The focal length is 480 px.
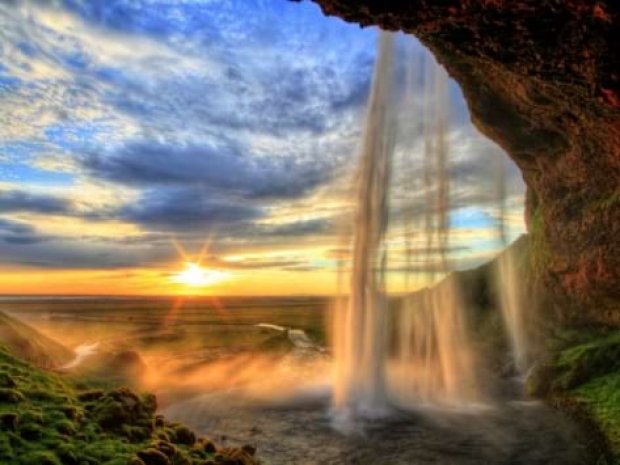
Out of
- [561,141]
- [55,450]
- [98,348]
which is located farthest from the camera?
[98,348]

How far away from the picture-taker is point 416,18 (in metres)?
12.5

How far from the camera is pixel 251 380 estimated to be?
3170cm

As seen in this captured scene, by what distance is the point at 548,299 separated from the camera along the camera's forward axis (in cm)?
3694

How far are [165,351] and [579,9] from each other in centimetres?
4417

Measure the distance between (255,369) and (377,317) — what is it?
13391mm

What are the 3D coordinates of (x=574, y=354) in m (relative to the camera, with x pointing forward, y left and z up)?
(27.94, -15.26, -7.04)

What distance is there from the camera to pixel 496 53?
45.6 ft

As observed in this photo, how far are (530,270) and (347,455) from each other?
2961 centimetres

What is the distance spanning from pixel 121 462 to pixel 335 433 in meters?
10.1

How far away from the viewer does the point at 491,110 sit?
1208 inches

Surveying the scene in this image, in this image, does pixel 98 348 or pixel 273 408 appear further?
pixel 98 348

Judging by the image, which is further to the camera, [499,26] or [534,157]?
[534,157]

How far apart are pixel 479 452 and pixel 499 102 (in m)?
21.0

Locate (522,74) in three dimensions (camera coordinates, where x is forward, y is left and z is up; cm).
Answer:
(1495, -656, 488)

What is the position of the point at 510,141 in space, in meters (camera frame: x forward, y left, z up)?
(33.41, -13.83, 6.28)

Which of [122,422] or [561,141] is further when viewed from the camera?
[561,141]

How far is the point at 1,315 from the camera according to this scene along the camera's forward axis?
27609 mm

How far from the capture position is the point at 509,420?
2198 cm

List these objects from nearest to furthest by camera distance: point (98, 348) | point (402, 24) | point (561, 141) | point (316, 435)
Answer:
point (402, 24), point (316, 435), point (561, 141), point (98, 348)

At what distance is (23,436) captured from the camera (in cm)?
1125

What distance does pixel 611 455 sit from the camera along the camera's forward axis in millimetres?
17000

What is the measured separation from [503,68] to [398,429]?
14.2 m
